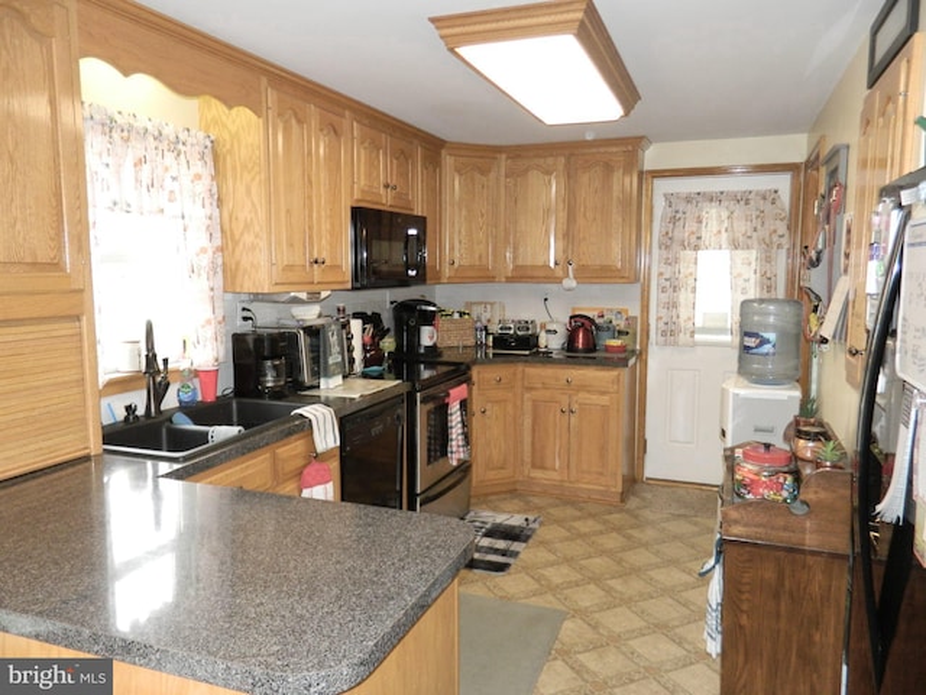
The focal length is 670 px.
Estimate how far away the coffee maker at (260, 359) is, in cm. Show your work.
Edge pixels: (258, 329), (258, 397)
Physical span ≈ 30.1 cm
Span in pixels = 397 - 329 = 68 px
Distance = focal length × physical span / span in pixels = 670 × 30.1 / 68 = 296.6 cm
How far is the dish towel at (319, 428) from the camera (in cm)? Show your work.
Edge pixels: (307, 404), (335, 448)
Physical span ≈ 20.6 cm
Span in pixels = √((335 - 307)² + (448 - 404)²) = 52 px
Distance = focal length × physical span / span in pixels = 670 × 20.6 / 52 = 265.4 cm
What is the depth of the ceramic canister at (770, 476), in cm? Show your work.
Edge pixels: (732, 477), (799, 477)
Physical span ≈ 21.3 cm
Span in pixels = 799 - 732 = 67 px
Distance = focal length × physical span / span in pixels = 670 × 21.3 / 67 = 213.0 cm
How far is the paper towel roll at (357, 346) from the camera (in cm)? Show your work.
Edge pixels: (356, 318), (359, 374)
Physical span ≈ 30.2 cm
Span in pixels = √((359 - 356)² + (374 - 318)²) = 56 px
Distance = focal length × physical span / span in pixels = 670 × 30.2 / 56 = 361.3 cm
